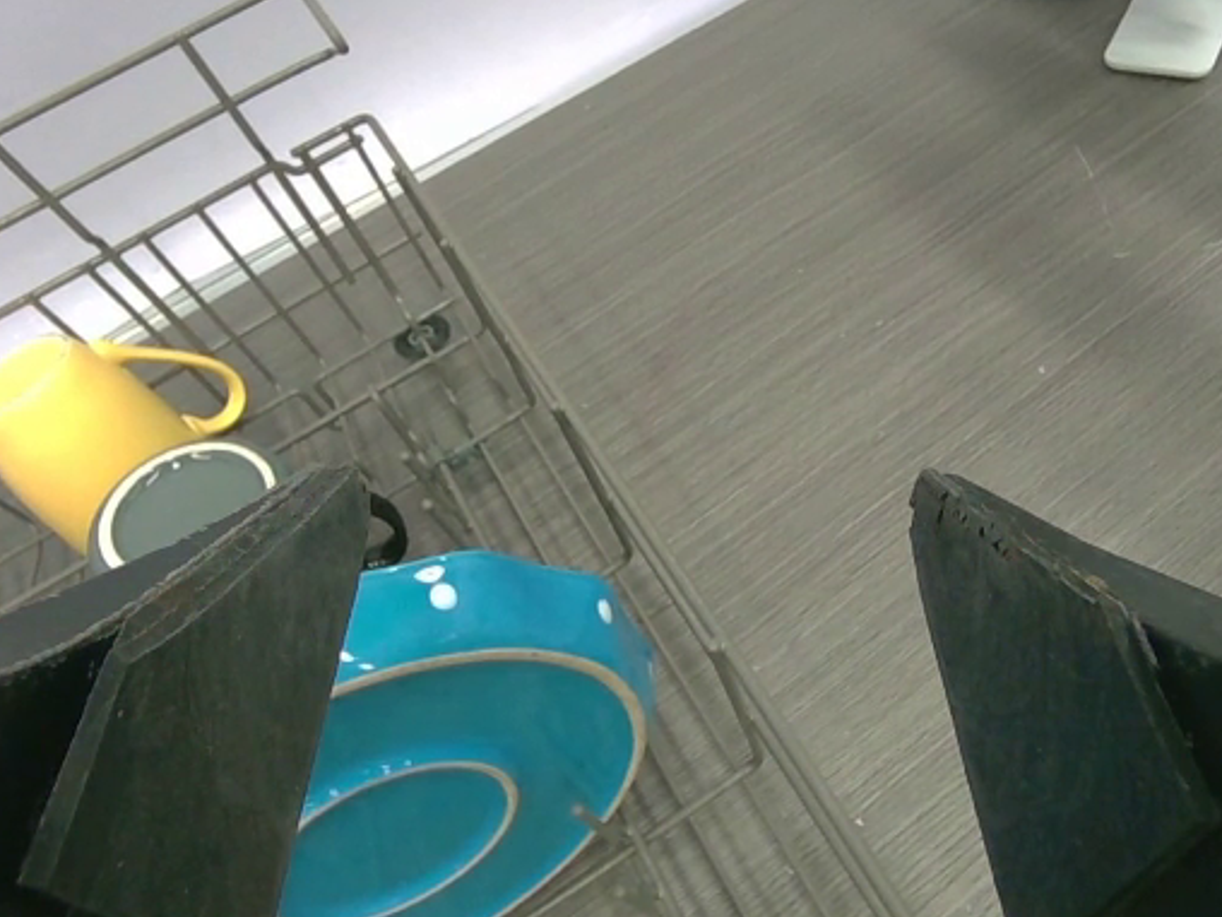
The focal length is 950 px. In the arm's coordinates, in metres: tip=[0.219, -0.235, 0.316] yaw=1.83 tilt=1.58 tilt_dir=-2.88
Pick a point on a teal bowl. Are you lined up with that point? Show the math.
Teal bowl: pixel (489, 720)
Going straight down, the gripper lands at: (792, 897)
Gap right in the picture ≈ -0.073 m
Gap up in the picture ≈ 0.018 m
Picture right, in the arm's axes = (cos(yaw), sin(yaw)) = (cos(1.83), sin(1.83)) = (-0.256, 0.967)
Picture up, in the arm's axes = (-sin(yaw), cos(yaw)) = (-0.967, -0.256)
Move = gap right · picture right + gap up · picture up = -0.073 · (-0.256, 0.967) + 0.018 · (-0.967, -0.256) = (0.001, -0.075) m
Goal = tip + move = (0.219, -0.235) + (0.001, -0.075) = (0.220, -0.310) m
Distance to move = √(0.001² + (-0.075)²) = 0.075 m
Lined up (within 0.02 m)? 0.075 ≥ 0.02, so no
